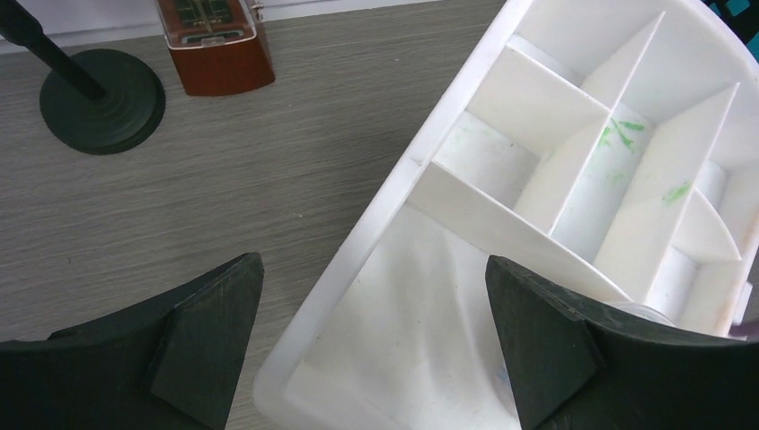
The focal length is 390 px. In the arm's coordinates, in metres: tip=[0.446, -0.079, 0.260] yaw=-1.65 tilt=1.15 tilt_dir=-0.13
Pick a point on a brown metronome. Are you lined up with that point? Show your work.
Brown metronome: at (212, 27)
Where the gripper would land if lowered vertically: (364, 273)
Gap right in the picture ≈ -0.128 m
Gap up in the picture ≈ 0.232 m
Picture right, in the arm's axes = (cos(yaw), sin(yaw)) = (cos(-1.65), sin(-1.65)) = (-0.079, -0.997)
Picture up, in the arm's axes = (-sin(yaw), cos(yaw)) = (0.997, -0.079)
Move = gap right × picture right + gap up × picture up = -0.128 × (-0.079, -0.997) + 0.232 × (0.997, -0.079) = (0.241, 0.109) m
Goal = tip + move = (0.446, -0.079) + (0.241, 0.109) = (0.687, 0.030) m
Length of the move = √(0.241² + 0.109²) = 0.265 m
Lined up (within 0.02 m)? 0.265 ≥ 0.02, so no
